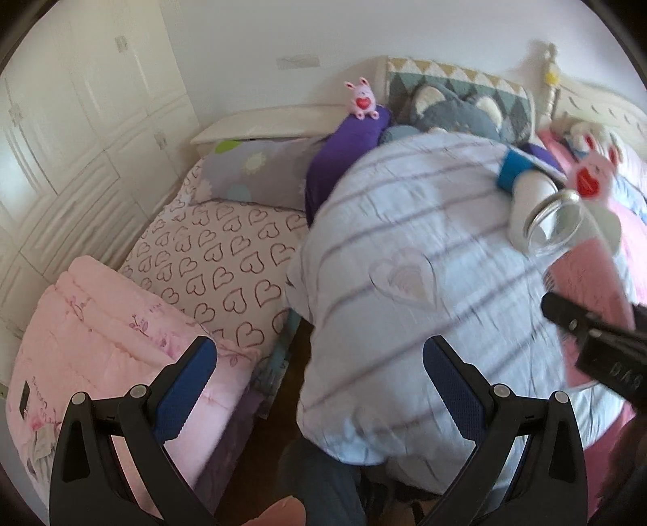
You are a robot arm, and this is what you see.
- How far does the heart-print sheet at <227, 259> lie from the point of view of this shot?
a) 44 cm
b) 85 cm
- b
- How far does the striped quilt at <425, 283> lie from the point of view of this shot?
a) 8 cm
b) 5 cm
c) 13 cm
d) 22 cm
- d
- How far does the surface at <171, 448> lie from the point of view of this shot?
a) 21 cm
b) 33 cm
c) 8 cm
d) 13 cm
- b
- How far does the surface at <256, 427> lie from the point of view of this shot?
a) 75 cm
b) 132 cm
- a
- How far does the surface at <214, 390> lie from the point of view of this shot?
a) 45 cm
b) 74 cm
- a
